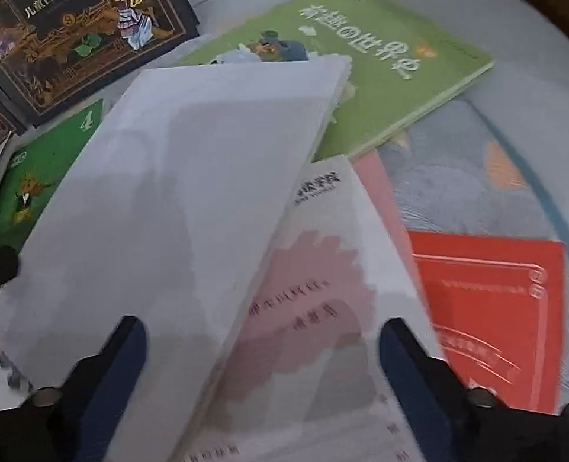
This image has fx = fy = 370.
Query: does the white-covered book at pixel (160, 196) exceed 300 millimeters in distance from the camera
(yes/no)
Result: no
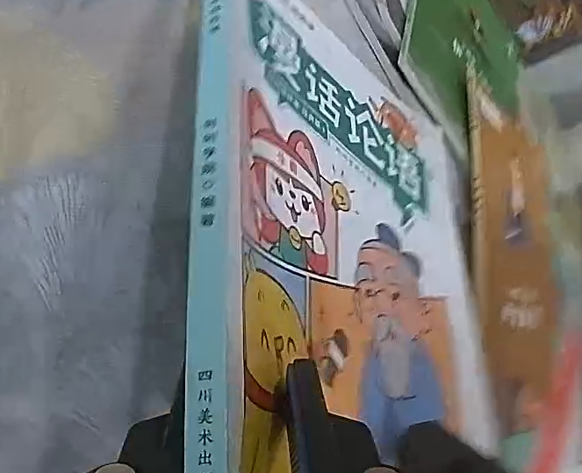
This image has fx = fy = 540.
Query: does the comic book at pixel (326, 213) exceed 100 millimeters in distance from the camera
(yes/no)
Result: yes
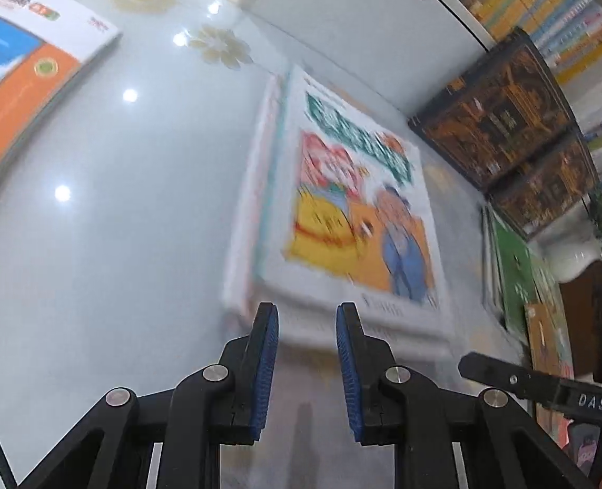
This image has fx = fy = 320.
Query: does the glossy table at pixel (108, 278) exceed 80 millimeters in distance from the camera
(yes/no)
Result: yes
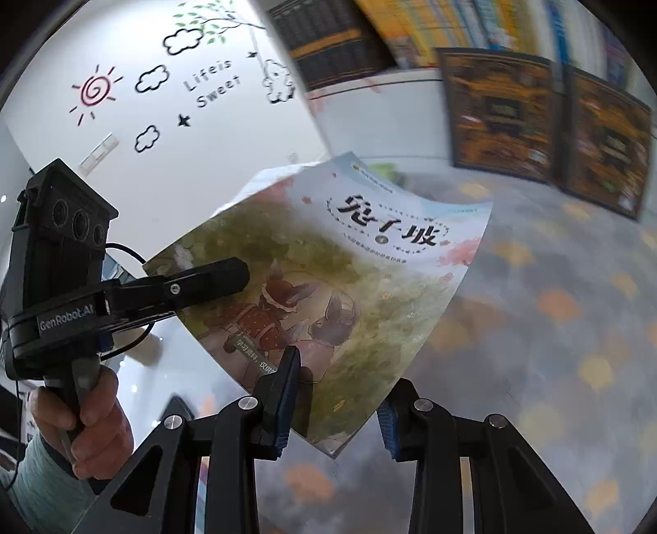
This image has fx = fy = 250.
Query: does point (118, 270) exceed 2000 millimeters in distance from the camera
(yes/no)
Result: no
